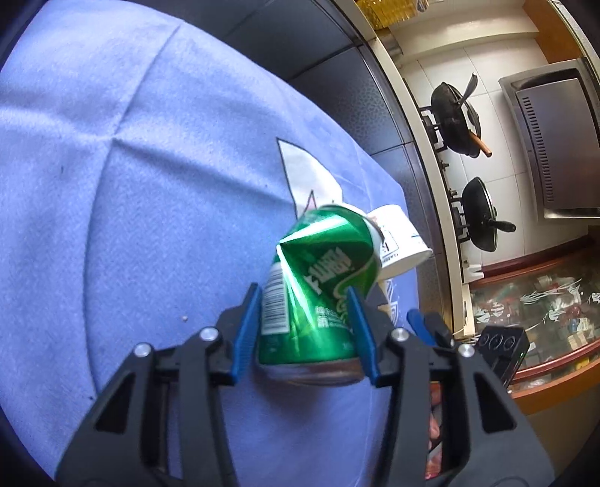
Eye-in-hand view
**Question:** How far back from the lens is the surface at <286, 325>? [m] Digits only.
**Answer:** 0.103

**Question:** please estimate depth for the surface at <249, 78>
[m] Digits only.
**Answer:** 0.140

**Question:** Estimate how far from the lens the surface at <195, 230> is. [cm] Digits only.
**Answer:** 10.2

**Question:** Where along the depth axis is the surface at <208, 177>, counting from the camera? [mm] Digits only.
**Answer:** 111

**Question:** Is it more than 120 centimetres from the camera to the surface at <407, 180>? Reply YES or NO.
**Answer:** NO

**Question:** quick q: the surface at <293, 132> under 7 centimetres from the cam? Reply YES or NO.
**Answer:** NO

